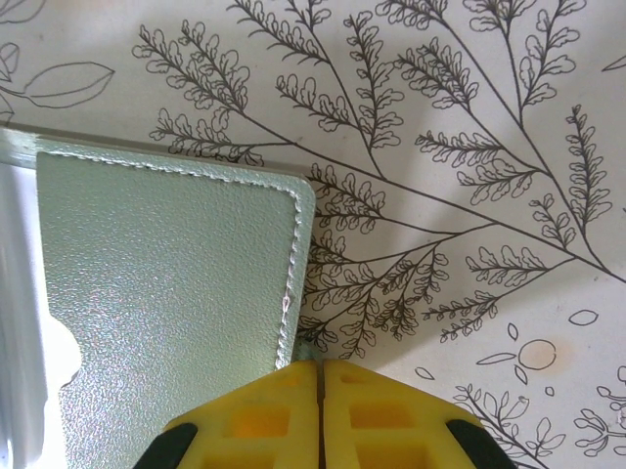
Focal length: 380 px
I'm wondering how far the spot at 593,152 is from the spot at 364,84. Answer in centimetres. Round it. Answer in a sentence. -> The 3D distance between the spot at 364,84 and the spot at 593,152 comes to 5 centimetres.
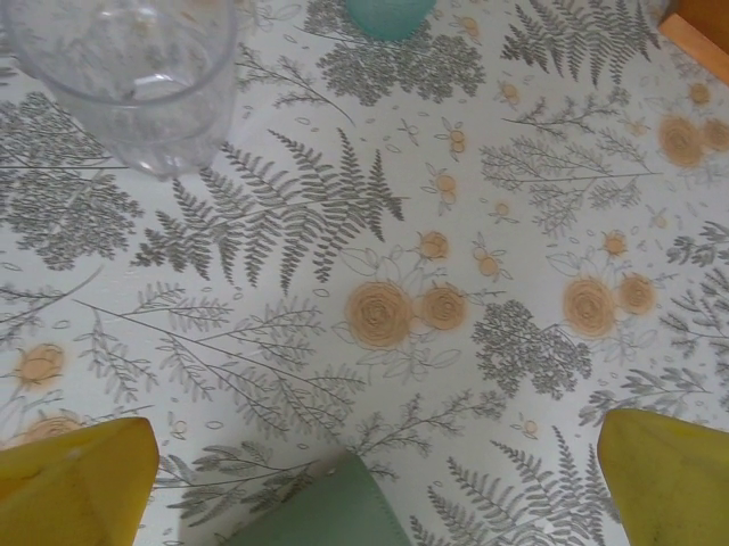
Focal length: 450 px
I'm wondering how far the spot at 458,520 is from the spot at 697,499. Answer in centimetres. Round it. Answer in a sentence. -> The 3D distance between the spot at 697,499 and the spot at 458,520 comes to 21 centimetres.
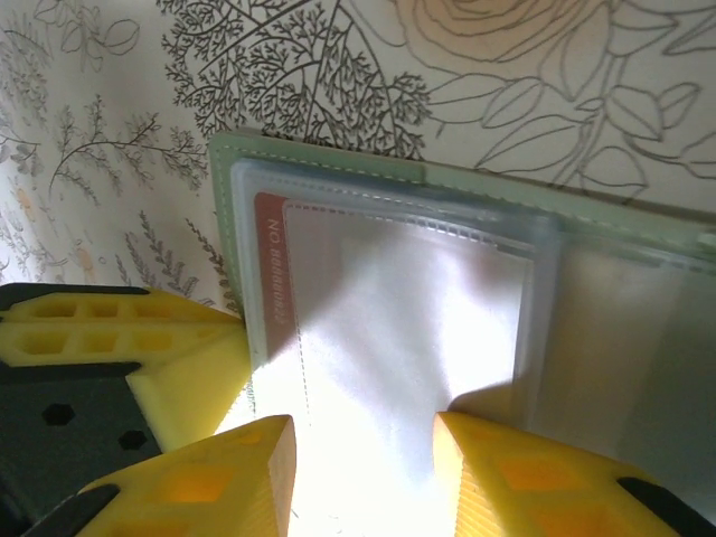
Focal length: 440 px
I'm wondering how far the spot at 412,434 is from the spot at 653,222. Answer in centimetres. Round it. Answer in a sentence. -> The 3D distance between the spot at 653,222 and the spot at 412,434 comes to 7 centimetres.
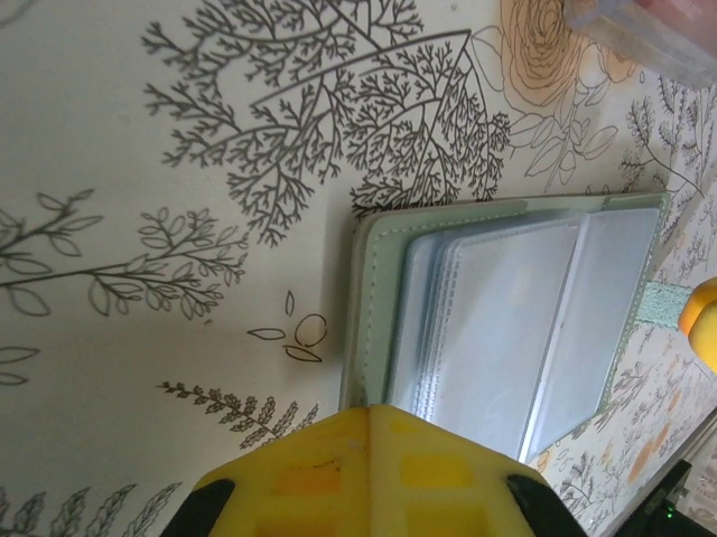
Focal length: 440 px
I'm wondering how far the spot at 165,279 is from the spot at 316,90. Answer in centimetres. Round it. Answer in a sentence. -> The 3D distance between the spot at 316,90 and the spot at 165,279 comes to 4 centimetres.
